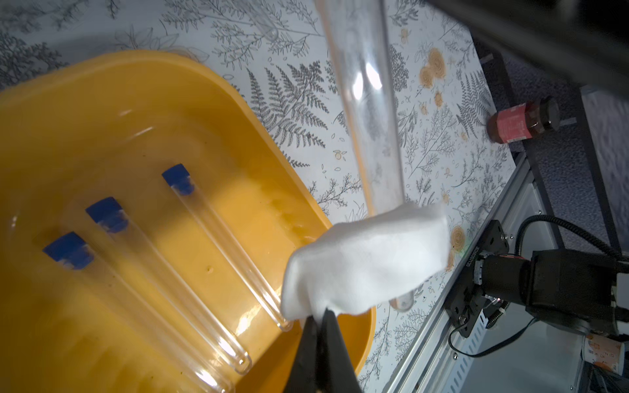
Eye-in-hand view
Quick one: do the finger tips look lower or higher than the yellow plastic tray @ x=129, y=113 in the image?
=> lower
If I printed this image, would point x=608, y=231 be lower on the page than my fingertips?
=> no
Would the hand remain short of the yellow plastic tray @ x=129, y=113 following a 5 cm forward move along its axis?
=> yes
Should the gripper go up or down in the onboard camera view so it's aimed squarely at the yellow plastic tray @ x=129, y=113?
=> up
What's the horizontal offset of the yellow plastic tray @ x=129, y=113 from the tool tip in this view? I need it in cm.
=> left: 12.1 cm
